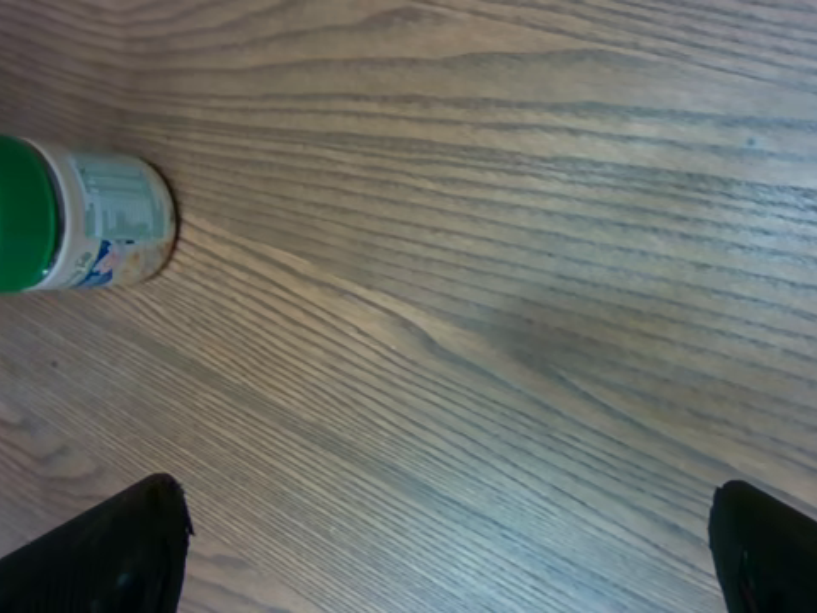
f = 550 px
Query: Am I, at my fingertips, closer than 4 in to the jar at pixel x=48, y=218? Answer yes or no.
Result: No.
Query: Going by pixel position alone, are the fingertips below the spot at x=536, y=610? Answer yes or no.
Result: No.
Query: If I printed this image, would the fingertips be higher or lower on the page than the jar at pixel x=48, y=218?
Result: Lower.
